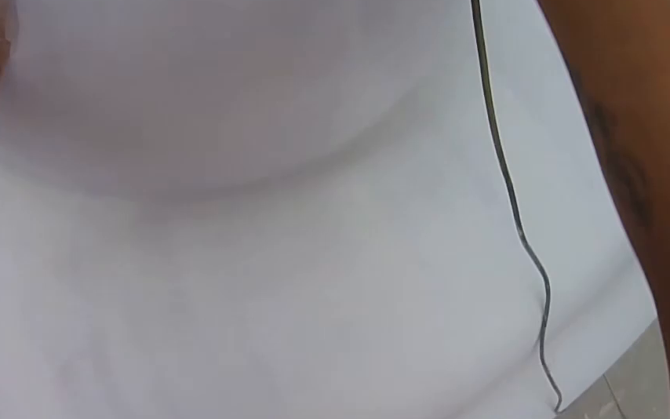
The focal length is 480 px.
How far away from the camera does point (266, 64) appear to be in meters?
0.394

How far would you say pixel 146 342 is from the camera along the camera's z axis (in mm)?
494

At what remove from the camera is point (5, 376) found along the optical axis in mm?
439

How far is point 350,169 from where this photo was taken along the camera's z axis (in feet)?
1.758

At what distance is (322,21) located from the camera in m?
0.363

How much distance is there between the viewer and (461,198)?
57.8cm

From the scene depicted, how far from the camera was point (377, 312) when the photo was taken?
569 mm

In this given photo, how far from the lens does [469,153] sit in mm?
572
